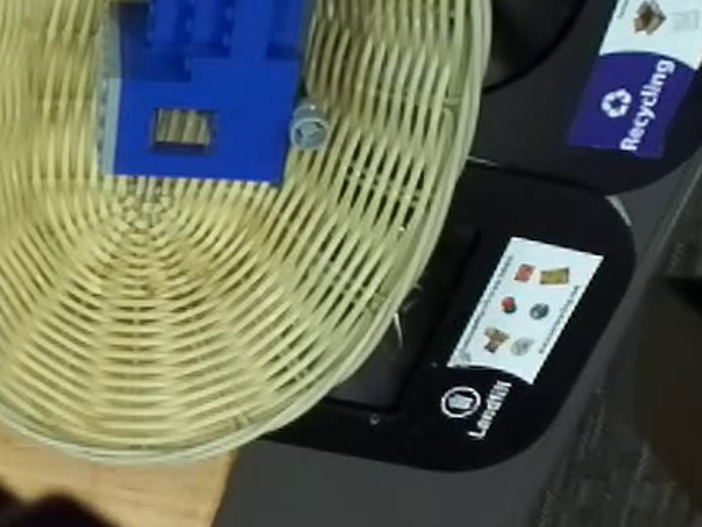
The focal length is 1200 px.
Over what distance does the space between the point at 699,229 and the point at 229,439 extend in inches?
55.35

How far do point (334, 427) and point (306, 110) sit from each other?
767 mm

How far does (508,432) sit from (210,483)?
67.3 cm

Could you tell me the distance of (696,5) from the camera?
950 mm

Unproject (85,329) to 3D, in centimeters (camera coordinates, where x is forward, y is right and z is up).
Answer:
(40.2, -8.9, -2.3)

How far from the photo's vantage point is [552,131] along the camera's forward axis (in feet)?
3.22

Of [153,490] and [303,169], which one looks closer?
[303,169]

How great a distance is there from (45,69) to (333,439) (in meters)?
0.76

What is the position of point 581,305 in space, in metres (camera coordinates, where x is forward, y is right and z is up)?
(1.043, 0.181, -0.032)

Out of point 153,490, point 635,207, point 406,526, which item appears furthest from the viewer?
point 406,526

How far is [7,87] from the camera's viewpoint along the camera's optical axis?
0.36 m

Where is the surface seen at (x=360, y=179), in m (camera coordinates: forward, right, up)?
(0.386, 0.002, 0.027)

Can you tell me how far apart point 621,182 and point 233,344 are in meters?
0.66

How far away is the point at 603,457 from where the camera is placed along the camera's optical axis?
1840mm

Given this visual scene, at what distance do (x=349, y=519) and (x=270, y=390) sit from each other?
107.4cm

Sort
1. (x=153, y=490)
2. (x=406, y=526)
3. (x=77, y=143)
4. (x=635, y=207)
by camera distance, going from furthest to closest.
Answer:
(x=406, y=526)
(x=635, y=207)
(x=153, y=490)
(x=77, y=143)

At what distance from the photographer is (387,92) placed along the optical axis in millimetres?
373

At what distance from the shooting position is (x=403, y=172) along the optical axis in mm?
376

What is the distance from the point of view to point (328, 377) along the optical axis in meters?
0.40

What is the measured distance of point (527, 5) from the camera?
3.039ft

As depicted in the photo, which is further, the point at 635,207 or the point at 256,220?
the point at 635,207

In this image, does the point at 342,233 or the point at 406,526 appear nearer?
the point at 342,233

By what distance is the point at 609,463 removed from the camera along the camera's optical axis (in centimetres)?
184.9
